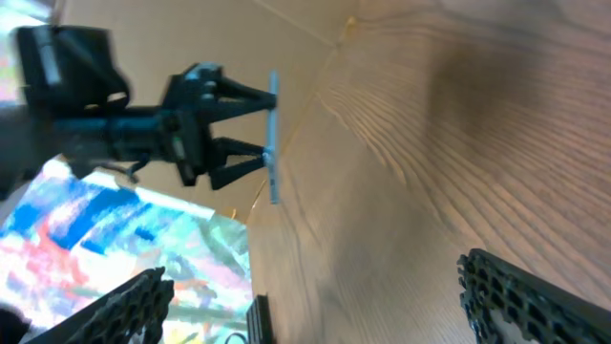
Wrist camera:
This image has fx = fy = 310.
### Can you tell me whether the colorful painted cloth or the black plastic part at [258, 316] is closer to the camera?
The black plastic part

